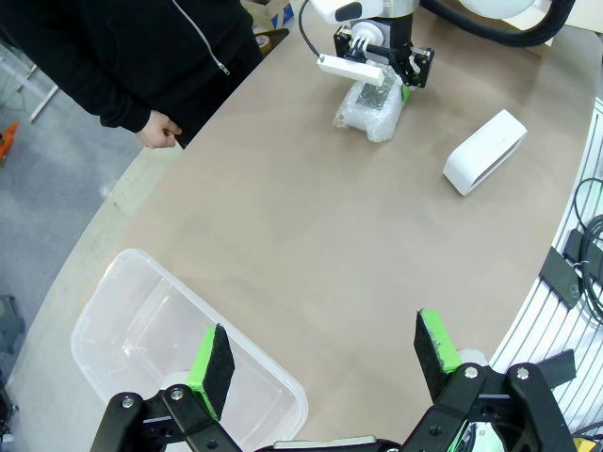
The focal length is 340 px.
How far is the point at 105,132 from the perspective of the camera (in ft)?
6.113

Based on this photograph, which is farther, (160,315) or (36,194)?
(36,194)

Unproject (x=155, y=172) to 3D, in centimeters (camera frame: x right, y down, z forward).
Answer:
(-76.5, -30.4, 168.0)

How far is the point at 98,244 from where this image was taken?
5.391 feet

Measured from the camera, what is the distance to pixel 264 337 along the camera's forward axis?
46.4 centimetres

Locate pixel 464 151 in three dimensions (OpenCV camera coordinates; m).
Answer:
(0.215, -0.104, 0.405)

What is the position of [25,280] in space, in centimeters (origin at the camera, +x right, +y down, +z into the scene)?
(-182.0, 33.2, 171.7)

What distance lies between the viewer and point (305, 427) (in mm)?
418

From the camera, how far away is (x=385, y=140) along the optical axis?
19.93 inches

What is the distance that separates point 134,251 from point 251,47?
1.801 ft

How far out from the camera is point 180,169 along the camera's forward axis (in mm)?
571

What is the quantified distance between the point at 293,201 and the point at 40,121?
2.755 meters

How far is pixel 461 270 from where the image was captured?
1.423 feet

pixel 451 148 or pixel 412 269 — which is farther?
pixel 451 148

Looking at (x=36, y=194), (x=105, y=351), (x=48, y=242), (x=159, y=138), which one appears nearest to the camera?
(x=105, y=351)

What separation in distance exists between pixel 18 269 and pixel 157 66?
212.7 cm

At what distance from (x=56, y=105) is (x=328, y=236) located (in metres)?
2.746

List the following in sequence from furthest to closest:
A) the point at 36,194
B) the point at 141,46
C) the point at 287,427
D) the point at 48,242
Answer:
the point at 36,194
the point at 48,242
the point at 141,46
the point at 287,427

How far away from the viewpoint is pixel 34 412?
146.5cm

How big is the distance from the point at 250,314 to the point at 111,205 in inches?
61.94

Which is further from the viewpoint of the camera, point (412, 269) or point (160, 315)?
point (160, 315)

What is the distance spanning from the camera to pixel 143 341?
502 millimetres

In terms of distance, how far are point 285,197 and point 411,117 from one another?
0.789ft
